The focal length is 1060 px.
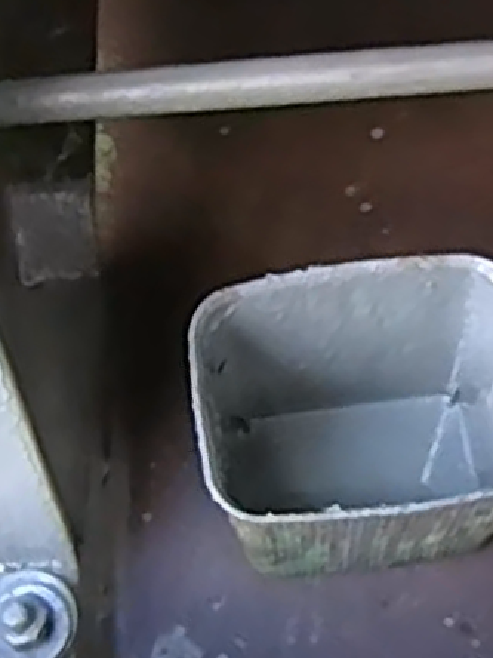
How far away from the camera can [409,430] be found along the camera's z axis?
2.031ft

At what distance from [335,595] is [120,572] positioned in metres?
0.13

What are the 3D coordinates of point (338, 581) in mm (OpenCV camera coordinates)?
(53, 145, 602)

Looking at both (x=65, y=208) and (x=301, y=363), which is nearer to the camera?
(x=301, y=363)

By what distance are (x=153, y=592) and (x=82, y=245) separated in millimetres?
215

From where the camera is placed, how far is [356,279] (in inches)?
20.60

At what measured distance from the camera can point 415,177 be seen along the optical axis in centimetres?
70.6

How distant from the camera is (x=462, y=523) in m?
0.55

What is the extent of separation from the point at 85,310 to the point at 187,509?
0.456 feet

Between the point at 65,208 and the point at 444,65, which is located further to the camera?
the point at 65,208

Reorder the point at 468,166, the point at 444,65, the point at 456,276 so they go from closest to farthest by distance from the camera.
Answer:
the point at 444,65
the point at 456,276
the point at 468,166

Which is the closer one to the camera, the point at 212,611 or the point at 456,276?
the point at 456,276

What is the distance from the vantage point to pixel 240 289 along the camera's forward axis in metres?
0.52

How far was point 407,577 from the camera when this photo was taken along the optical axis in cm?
59.8

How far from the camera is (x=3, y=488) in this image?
0.50 meters

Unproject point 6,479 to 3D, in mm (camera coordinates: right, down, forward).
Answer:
(-113, 71, 497)

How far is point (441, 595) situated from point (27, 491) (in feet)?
0.80

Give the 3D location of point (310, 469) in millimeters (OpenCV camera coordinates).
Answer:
(37, 82, 615)

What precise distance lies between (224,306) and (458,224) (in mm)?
238

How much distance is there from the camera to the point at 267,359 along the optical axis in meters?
0.56

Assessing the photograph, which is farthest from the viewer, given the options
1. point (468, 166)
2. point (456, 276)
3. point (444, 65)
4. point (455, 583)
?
point (468, 166)

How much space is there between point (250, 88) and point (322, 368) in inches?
7.25

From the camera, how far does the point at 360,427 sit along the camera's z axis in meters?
0.61
